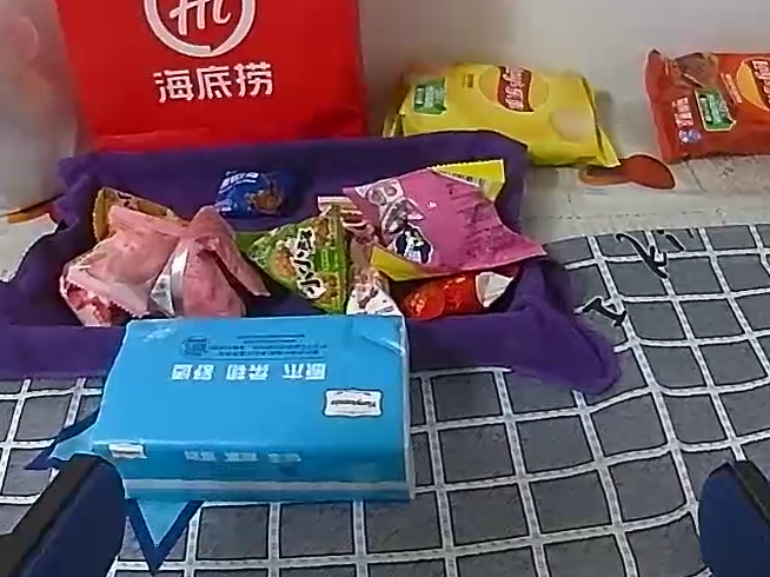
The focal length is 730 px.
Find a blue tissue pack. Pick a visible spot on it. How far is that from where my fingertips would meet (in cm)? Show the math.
Where the fingertips would meet: pixel (420, 463), depth ≈ 12.9 cm
Blue tissue pack: pixel (270, 410), depth ≈ 33.2 cm
Ahead = object depth − fingertip depth = 33.2 − 12.9 = 20.3 cm
Right of the fingertips ≈ -6.9 cm
Down from the fingertips ≈ 3.3 cm
Total distance = √(ahead² + right² + down²) = √(20.3² + (-6.9)² + 3.3²) = 21.7 cm
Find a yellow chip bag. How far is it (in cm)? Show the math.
Position in the image: (499, 110)
Opposite edges: (394, 101), (600, 123)
Size in the image = √((600 − 394)² + (123 − 101)²) = 207 px
Actual size ≈ 17.2 cm
Depth = focal length × actual size ÷ size in the image = 730 × 17.2 ÷ 207 = 60.7 cm
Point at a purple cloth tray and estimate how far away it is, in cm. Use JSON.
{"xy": [22, 333], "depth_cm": 40.0}
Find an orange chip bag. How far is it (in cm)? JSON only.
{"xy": [747, 104], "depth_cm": 59.7}
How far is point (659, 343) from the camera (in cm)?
42.6
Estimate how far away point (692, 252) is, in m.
0.488
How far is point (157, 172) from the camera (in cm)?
55.7
